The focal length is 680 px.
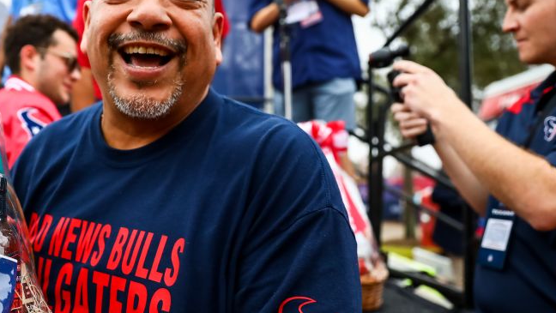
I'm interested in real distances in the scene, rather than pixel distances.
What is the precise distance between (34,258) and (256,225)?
1.50ft

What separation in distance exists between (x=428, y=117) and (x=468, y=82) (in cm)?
93

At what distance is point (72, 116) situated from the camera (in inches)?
60.0

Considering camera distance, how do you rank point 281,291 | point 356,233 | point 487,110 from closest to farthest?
point 281,291, point 356,233, point 487,110

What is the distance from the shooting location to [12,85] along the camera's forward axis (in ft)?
8.53

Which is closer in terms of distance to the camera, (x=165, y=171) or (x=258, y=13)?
(x=165, y=171)

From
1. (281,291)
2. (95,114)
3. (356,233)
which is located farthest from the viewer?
(356,233)

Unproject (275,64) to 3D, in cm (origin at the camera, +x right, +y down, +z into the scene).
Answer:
(-1, -54, 405)

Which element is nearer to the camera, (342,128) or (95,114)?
(95,114)

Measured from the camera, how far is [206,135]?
129 cm

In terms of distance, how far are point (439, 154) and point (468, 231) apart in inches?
29.8

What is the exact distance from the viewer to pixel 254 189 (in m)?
1.19

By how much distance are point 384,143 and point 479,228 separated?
1123 millimetres

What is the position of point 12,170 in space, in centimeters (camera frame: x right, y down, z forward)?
(-59, 3, 146)

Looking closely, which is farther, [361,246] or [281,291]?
[361,246]

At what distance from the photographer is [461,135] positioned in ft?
6.50

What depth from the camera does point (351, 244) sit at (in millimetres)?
1170

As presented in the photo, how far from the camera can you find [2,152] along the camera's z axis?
1354mm

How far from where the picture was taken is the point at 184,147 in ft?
4.23

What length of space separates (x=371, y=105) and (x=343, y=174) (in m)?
0.98

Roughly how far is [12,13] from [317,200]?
11.9ft

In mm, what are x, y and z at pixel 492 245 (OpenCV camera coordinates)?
(629, 261, 2169)

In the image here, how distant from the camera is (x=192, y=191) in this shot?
3.99 ft
